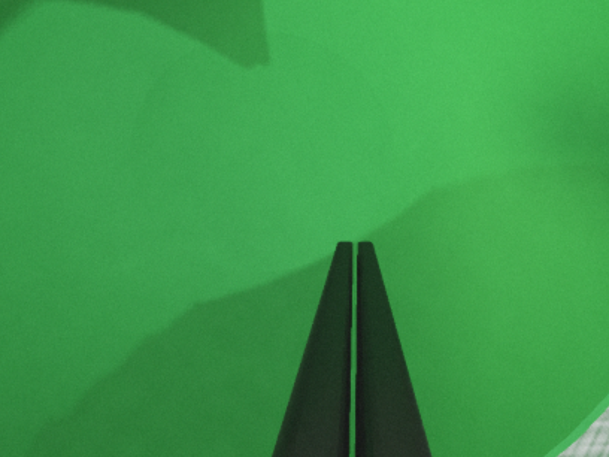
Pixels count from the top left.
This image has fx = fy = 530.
Operator: Could you estimate how far the bowl at (258, 118) is from the camera?
Robot: 5.0 inches.
Operator: Distance, point (45, 215) to point (497, 109)?
Robot: 4.2 inches.
Operator: Who's closer to the camera, point (211, 266) or point (506, 162)?
Robot: Point (506, 162).
Operator: Is point (94, 54) at a shallower depth than point (253, 300)? Write 1 for yes and 0 for no.
Robot: 1
Operator: I need the actual distance from the bowl at (258, 118) to point (506, 162), not the on-screen one.
Robot: 2.4 inches.
Operator: What depth would a depth sensor at the camera report for point (45, 215)?
Robot: 5.0 inches.
